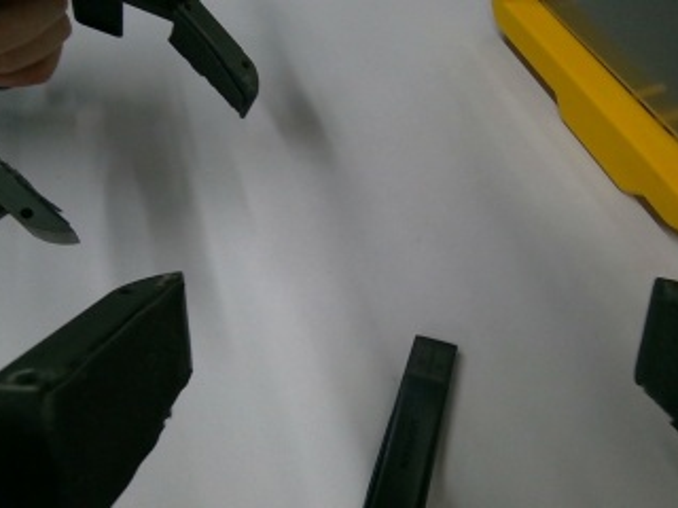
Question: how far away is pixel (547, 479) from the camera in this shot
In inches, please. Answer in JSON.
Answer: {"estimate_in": 5.7}

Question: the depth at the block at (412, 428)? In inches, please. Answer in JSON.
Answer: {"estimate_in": 5.9}

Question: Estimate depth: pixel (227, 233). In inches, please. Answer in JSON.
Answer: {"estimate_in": 8.4}

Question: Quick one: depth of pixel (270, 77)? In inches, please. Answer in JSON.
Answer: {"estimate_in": 10.3}

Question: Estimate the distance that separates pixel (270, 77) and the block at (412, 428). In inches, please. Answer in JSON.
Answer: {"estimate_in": 8.0}

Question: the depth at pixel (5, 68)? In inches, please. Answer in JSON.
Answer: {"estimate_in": 7.8}

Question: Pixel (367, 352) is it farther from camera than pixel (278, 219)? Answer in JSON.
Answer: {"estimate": false}

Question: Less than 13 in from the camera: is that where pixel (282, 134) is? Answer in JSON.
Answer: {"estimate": true}

